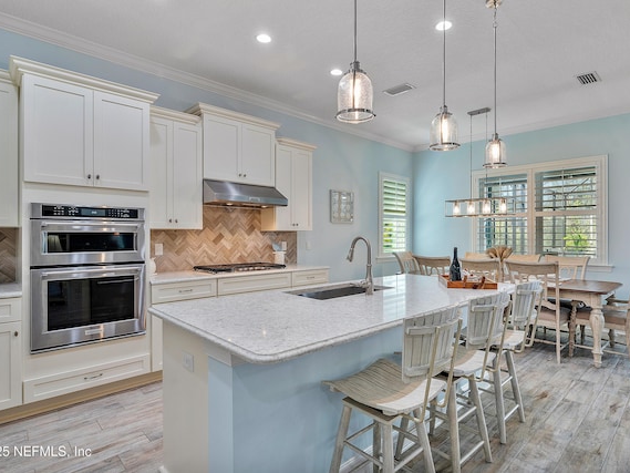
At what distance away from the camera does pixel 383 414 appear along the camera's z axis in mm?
1584

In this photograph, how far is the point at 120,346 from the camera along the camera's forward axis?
306 cm

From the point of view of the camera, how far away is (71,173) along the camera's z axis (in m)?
2.84

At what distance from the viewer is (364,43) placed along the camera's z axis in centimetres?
318

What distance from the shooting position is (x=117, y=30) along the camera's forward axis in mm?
3032

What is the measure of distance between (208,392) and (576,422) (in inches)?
102

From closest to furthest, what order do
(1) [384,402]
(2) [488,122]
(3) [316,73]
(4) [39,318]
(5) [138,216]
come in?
(1) [384,402] → (4) [39,318] → (5) [138,216] → (3) [316,73] → (2) [488,122]

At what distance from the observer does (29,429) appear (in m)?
2.54

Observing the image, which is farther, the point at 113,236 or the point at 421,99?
the point at 421,99

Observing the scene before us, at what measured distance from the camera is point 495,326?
209 cm

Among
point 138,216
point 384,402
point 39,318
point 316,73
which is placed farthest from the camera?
point 316,73

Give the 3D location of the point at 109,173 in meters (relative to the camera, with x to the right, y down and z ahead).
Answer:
(-1.66, -0.51, 3.01)

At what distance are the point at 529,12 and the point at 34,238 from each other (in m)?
3.97

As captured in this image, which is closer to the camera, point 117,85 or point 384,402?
point 384,402

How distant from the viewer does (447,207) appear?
6428mm

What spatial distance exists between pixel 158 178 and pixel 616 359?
499 centimetres

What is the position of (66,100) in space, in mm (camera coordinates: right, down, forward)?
(-1873, -1030, 2829)

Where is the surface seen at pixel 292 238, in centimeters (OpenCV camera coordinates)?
(-29, 3, 491)

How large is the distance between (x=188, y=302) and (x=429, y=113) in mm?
4187

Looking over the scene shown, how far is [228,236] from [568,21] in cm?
370

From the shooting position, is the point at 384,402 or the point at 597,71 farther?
the point at 597,71

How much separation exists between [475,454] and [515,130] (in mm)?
4956

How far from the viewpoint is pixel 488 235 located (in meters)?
5.95
